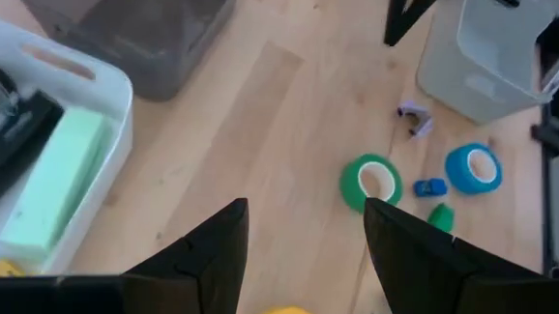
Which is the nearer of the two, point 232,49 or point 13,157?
point 13,157

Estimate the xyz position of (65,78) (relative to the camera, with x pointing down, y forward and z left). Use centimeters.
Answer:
(-6.3, 24.8, 17.3)

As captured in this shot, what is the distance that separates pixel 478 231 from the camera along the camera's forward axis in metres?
0.371

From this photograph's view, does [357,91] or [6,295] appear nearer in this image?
[6,295]

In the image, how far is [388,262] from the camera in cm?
8.8

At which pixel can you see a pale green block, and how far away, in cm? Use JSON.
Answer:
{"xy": [56, 174], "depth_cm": 21.9}

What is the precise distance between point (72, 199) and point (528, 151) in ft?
1.807

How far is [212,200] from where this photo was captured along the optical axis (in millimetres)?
294

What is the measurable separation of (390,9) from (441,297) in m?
0.228

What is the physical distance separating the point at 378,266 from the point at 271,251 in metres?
0.210

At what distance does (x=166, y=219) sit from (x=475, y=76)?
14.73 inches

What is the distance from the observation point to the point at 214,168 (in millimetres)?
305

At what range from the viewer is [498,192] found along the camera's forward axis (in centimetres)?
40.1

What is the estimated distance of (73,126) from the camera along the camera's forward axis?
24.0 centimetres

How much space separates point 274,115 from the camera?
346 mm

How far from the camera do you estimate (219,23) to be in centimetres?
33.2

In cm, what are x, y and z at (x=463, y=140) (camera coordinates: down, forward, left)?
(-2.2, 41.5, -24.4)

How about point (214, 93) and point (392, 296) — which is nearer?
point (392, 296)
